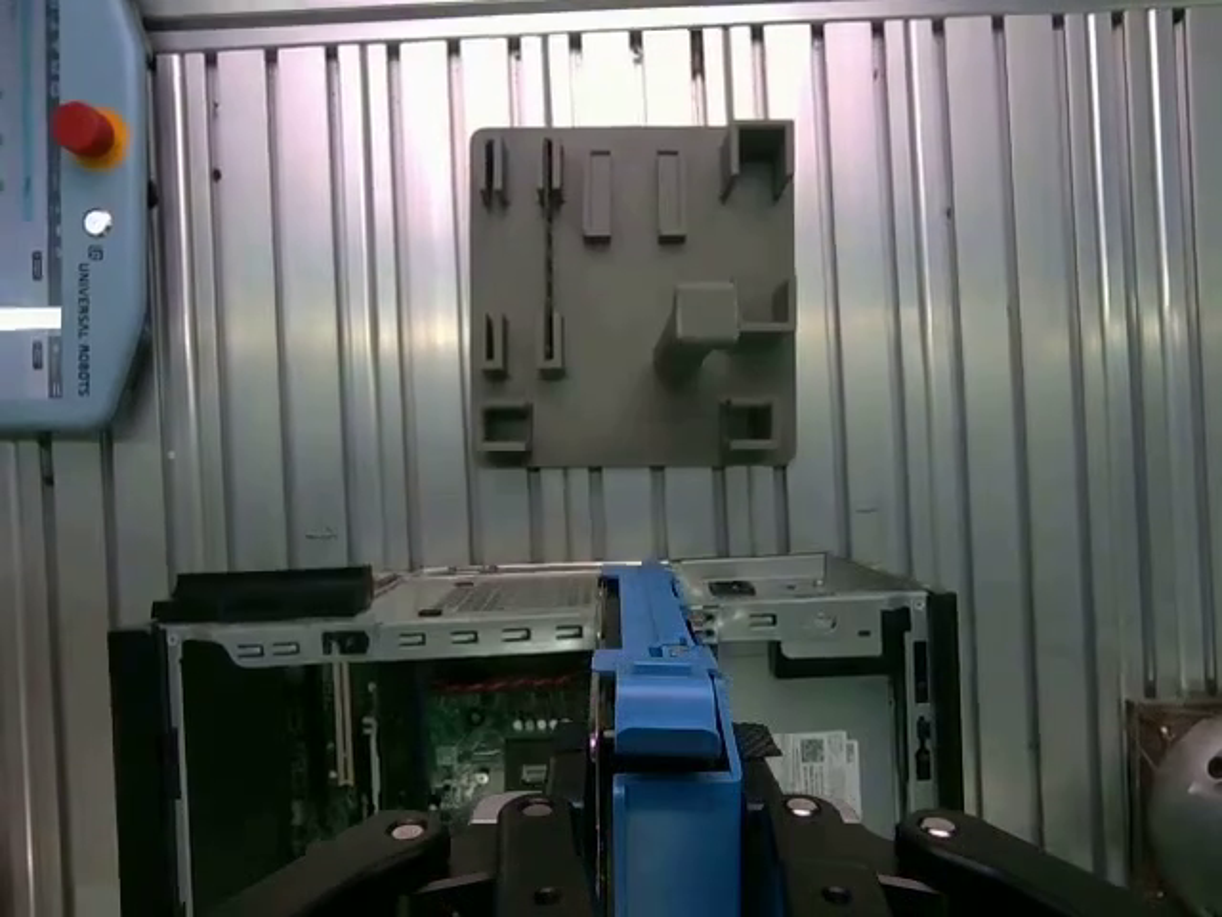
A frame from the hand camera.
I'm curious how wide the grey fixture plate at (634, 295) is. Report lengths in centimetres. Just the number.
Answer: 20.2
